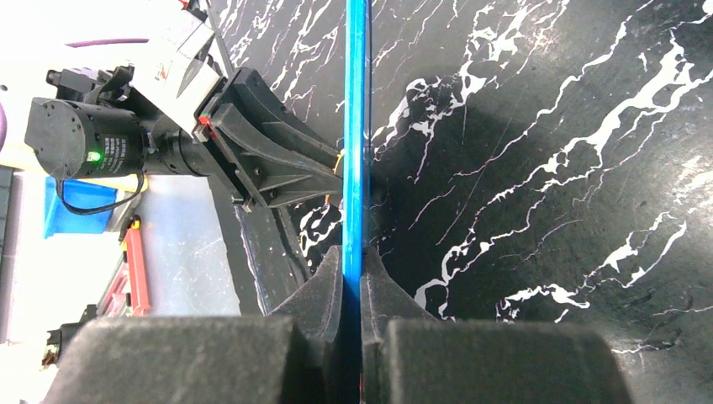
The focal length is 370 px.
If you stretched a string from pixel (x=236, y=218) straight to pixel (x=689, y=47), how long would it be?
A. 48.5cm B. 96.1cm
A

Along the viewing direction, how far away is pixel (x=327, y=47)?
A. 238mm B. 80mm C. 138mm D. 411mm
D

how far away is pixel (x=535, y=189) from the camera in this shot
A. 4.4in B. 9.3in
B

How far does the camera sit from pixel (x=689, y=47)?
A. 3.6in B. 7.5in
B

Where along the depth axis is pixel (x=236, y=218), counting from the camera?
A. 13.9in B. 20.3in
B

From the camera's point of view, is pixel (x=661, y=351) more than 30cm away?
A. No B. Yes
A

